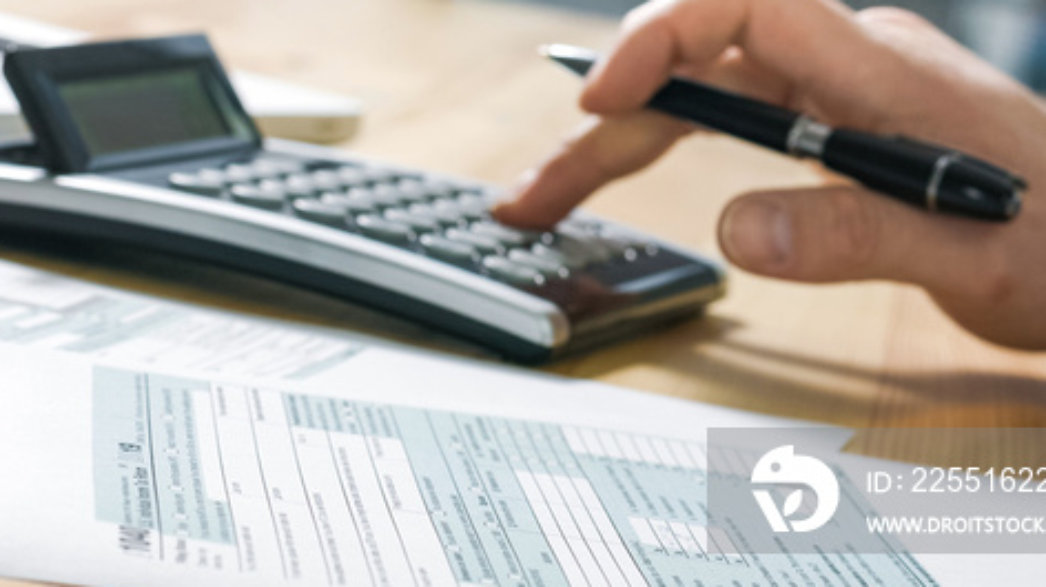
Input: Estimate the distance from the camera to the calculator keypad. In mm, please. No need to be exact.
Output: 552 mm
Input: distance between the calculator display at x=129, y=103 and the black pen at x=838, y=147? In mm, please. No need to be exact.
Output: 161 mm
